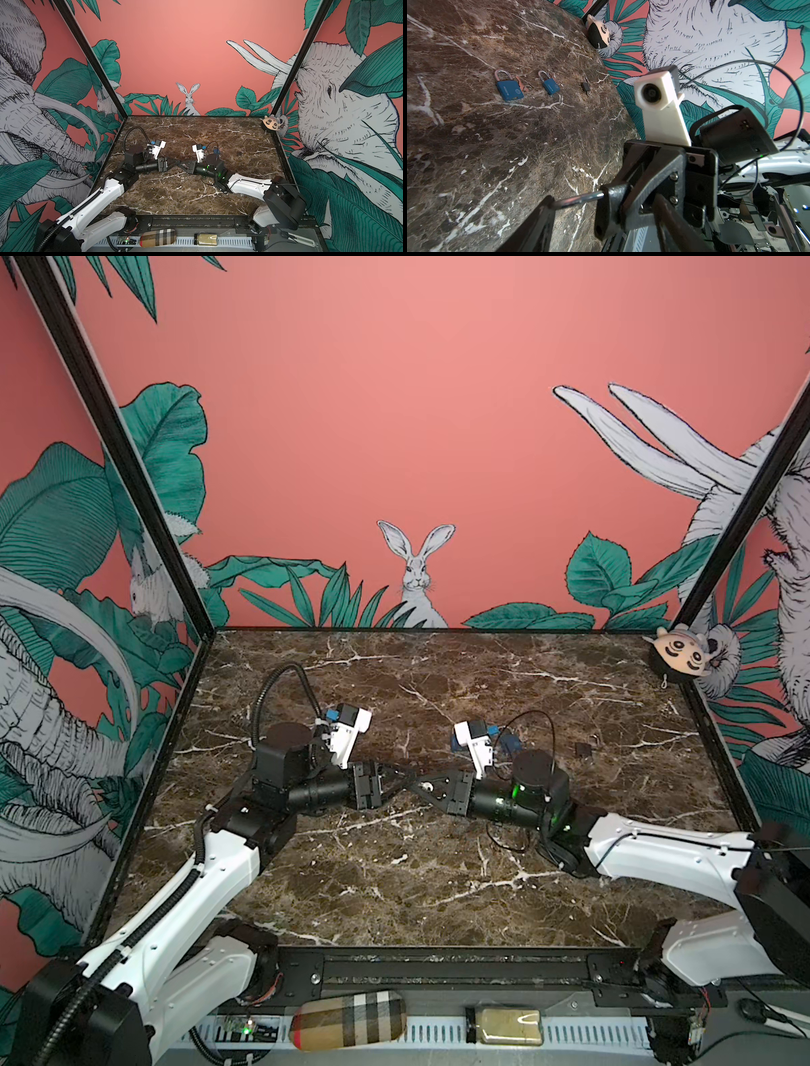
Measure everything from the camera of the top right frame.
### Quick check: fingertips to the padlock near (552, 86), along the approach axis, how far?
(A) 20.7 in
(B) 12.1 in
B

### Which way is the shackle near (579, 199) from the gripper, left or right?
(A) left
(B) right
A

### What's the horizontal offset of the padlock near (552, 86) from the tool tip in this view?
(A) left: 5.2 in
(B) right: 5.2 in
A

